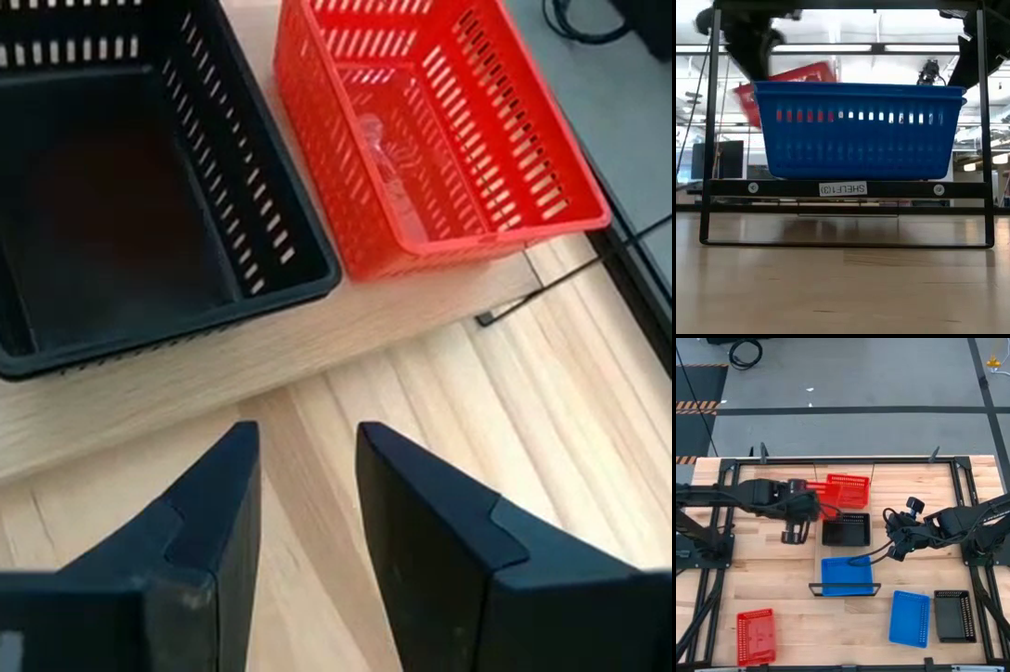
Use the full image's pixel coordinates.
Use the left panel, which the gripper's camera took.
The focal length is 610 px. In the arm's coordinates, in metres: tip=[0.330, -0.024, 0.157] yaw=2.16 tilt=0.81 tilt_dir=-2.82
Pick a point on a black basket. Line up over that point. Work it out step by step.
Black basket: at (96, 187)
Going straight down, the gripper lands at: (193, 524)
Gap right in the image ≈ -0.050 m
Gap up in the image ≈ 0.132 m
Image right, in the arm's axes = (cos(yaw), sin(yaw)) = (cos(2.16), sin(2.16)) = (-0.556, 0.831)
Image up, in the arm's axes = (-sin(yaw), cos(yaw)) = (-0.831, -0.556)
Move = gap right * image right + gap up * image up = -0.050 * (-0.556, 0.831) + 0.132 * (-0.831, -0.556) = (-0.082, -0.115) m
Goal = tip + move = (0.330, -0.024) + (-0.082, -0.115) = (0.248, -0.139) m
Length of the move = sqrt((-0.082)^2 + (-0.115)^2) = 0.141 m
Lined up before moving (within 0.02 m)? 0.141 >= 0.02, so no
